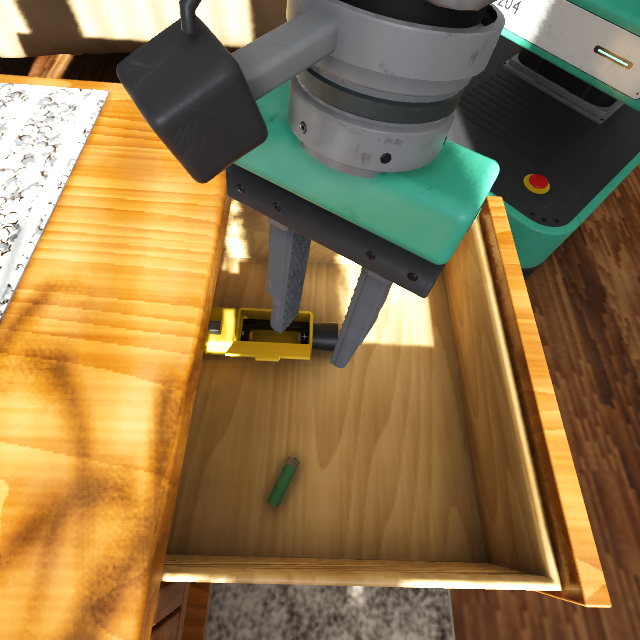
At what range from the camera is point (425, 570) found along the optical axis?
0.988 feet

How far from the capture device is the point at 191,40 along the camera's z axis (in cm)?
8.4

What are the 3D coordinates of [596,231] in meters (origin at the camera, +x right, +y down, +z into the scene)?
(0.722, -0.231, 0.987)

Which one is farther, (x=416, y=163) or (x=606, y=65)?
(x=606, y=65)

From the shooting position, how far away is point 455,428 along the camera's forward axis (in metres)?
0.435

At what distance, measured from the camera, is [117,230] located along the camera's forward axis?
312mm

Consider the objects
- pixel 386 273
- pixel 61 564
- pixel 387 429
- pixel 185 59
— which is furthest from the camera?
pixel 387 429

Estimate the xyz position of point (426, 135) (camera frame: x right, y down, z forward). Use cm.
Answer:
(3.7, -6.3, 13.0)

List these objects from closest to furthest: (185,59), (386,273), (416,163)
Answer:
(185,59), (416,163), (386,273)

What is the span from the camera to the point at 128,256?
30.1 cm

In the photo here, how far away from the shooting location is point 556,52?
1.745 feet

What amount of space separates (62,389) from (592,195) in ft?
2.745

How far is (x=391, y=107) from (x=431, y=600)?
709mm

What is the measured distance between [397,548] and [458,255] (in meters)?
0.343

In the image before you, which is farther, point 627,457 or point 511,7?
point 627,457

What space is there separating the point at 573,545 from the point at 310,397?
267 mm

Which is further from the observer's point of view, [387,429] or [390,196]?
[387,429]

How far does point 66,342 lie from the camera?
0.868 feet

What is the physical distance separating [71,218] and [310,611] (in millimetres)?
620

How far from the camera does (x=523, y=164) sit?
707mm

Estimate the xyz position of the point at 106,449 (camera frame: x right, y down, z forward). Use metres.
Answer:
(-0.132, 0.080, 0.234)

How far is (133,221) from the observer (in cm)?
31.8

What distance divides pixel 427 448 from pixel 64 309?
1.221ft
